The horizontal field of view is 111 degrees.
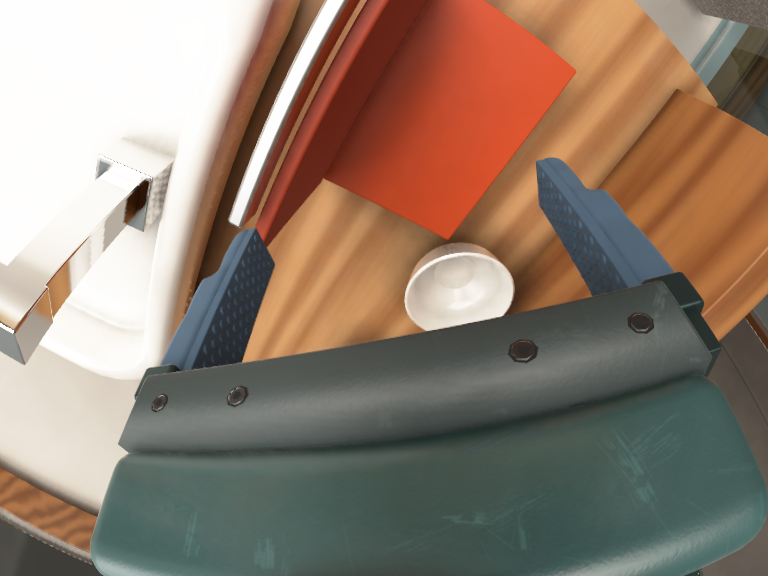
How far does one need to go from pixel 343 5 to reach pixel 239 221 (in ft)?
0.336

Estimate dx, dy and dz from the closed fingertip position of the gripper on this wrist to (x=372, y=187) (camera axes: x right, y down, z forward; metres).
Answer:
(-0.014, -0.051, 0.159)

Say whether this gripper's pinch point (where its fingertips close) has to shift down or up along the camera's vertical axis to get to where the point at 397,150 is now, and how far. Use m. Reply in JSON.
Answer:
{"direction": "up", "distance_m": 0.075}

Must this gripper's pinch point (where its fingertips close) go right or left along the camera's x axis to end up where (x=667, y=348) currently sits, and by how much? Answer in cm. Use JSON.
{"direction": "right", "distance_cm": 3.9}

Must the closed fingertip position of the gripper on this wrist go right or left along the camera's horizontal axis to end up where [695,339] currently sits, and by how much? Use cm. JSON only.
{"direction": "right", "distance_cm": 4.4}

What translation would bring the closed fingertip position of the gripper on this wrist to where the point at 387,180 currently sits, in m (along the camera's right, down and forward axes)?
(-0.002, -0.056, 0.155)

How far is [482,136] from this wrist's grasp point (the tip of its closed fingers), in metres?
0.170

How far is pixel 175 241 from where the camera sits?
28.0 centimetres

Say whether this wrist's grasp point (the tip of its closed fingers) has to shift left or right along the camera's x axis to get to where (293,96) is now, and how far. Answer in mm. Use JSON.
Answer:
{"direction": "left", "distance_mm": 39}

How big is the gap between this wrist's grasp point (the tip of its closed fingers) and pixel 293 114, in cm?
5.8

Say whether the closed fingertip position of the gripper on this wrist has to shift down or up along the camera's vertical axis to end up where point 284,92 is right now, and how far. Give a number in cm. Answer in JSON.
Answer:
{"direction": "up", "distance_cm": 4.5}

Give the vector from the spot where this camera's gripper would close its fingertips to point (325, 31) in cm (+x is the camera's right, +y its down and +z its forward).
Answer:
(-2.5, -6.2, -3.1)

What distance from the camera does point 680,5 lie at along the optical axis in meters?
0.769

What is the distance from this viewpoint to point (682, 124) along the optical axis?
264 mm

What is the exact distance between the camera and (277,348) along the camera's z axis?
508 mm

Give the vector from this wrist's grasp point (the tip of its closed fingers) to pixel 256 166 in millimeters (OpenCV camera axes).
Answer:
(-57, -22, 4)

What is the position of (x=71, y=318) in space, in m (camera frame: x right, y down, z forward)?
(-0.412, 0.040, 0.410)

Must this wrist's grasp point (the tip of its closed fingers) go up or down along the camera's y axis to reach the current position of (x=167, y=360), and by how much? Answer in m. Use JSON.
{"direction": "down", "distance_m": 0.050}
